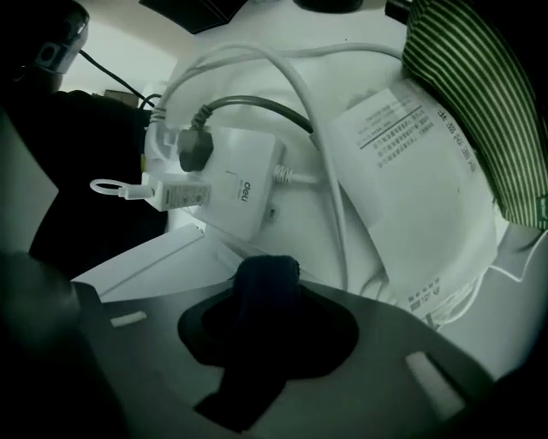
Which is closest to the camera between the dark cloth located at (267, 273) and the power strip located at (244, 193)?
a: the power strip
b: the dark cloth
b
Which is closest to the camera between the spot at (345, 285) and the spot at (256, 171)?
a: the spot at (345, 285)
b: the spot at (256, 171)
b
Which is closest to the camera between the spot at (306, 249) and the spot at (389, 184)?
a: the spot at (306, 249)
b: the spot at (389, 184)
b
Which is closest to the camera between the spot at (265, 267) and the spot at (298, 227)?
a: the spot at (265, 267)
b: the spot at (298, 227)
a
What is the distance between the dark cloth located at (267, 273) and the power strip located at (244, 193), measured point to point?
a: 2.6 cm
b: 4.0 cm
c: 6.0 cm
c
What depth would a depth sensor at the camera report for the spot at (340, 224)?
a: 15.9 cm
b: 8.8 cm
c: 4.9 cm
b
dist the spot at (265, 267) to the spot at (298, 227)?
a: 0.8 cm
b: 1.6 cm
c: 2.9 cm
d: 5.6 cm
d
